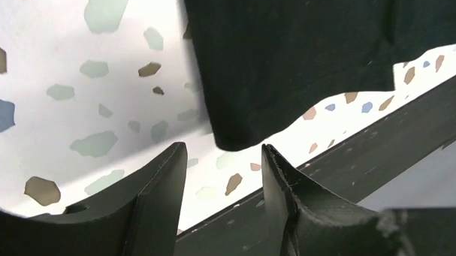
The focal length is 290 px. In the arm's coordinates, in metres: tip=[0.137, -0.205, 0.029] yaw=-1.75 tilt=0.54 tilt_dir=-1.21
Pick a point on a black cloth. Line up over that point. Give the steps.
Black cloth: pixel (305, 6)
Where the gripper would land: (205, 123)
Error right in the image: about 0.056 m
Error up in the image: about 0.060 m
Image right, in the arm's axes = (cos(yaw), sin(yaw)) = (cos(-1.75), sin(-1.75)) = (-0.178, -0.984)
Image up, in the arm's axes = (-sin(yaw), cos(yaw)) = (0.984, -0.178)
Move = error right * image right + error up * image up = 0.056 * (-0.178, -0.984) + 0.060 * (0.984, -0.178) = (0.049, -0.066) m
Goal = tip + move = (0.137, -0.205) + (0.049, -0.066) = (0.186, -0.271) m
Distance to move = sqrt(0.049^2 + (-0.066)^2) = 0.082 m
Lined up before moving (within 0.02 m)? 0.082 >= 0.02, so no
